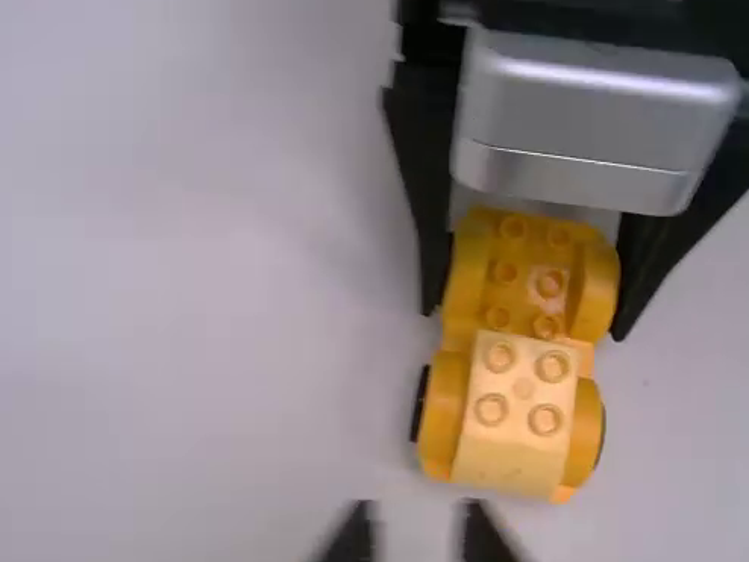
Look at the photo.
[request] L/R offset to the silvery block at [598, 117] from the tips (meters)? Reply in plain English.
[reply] 0.031 metres right to line up with the silvery block at [598, 117].
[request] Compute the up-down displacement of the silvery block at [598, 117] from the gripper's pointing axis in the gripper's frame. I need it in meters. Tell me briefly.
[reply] It's 0.059 metres up.
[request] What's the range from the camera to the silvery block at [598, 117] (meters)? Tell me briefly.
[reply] Depth: 0.100 metres.
